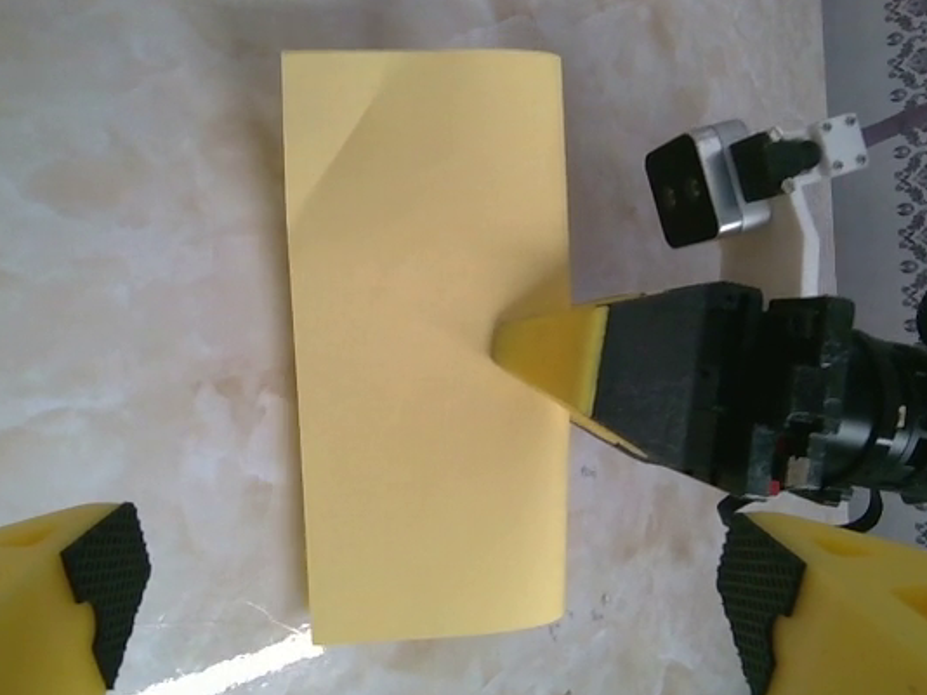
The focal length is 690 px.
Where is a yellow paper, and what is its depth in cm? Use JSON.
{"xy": [426, 181], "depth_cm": 23.6}
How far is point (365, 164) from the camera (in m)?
0.234
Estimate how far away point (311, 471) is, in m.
0.226
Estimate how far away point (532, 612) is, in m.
0.242
